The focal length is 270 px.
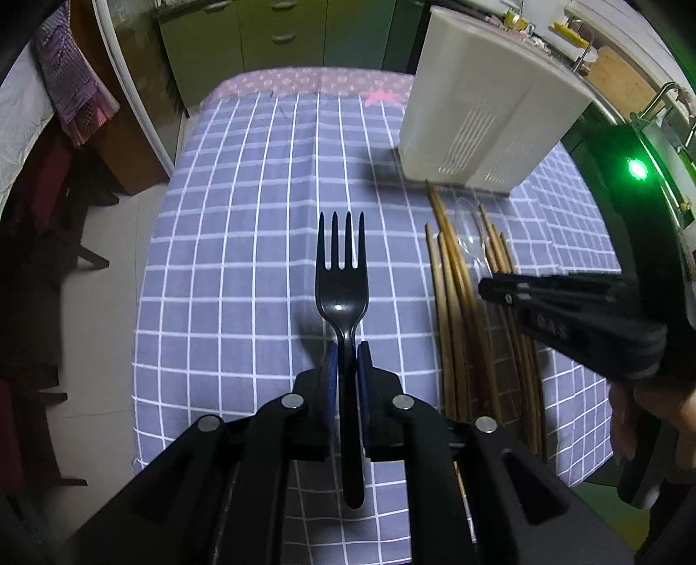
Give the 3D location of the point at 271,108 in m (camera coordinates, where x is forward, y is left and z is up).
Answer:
(0.265, 0.089, 0.215)

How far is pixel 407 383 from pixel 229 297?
0.473ft

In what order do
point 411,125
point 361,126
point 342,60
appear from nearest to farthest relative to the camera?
point 411,125, point 361,126, point 342,60

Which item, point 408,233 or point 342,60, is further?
point 342,60

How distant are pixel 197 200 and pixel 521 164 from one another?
1.023ft

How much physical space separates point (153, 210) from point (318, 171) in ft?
4.015

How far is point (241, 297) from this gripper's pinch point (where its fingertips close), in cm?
9.9

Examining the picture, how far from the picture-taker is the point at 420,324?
193 millimetres

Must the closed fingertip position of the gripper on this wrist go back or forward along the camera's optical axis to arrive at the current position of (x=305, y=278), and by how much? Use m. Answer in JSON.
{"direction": "forward", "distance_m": 0.066}

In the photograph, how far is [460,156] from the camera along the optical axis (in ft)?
0.663

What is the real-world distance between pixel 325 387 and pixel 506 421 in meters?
0.179

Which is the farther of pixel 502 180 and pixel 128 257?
pixel 128 257

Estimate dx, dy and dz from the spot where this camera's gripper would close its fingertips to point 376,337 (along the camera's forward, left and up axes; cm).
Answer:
(5.7, -2.3, -0.2)

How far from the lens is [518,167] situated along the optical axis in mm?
205

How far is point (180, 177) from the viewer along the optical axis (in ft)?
0.727

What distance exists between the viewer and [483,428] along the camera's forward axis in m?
0.063

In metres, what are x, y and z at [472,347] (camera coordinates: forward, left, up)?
(0.189, -0.100, -0.049)

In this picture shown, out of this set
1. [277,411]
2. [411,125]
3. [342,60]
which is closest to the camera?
[277,411]

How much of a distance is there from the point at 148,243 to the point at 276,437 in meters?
1.271

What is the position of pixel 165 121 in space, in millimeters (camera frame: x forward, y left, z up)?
(924, 896, 820)

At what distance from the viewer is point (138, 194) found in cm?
104.1

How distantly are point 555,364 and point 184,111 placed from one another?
195.7cm

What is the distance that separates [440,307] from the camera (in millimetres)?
196

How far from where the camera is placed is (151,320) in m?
0.173

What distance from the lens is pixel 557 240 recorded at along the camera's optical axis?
239mm

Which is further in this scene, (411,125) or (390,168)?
(390,168)

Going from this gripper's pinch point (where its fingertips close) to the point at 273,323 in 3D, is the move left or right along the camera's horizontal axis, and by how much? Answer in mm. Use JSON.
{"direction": "left", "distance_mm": 50}
